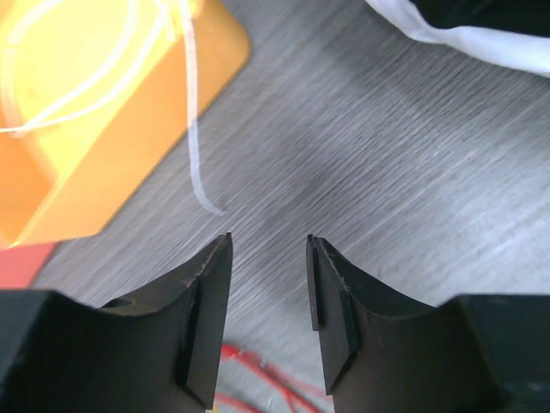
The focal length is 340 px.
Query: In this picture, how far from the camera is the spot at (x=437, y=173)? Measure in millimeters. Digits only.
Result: 168
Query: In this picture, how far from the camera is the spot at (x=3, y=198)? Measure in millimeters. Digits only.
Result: 209
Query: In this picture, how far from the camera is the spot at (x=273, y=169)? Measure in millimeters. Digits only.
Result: 198
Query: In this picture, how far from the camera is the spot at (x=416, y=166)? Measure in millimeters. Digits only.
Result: 172
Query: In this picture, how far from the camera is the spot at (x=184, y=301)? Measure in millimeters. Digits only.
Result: 78
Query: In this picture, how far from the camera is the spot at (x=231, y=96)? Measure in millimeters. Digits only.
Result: 207
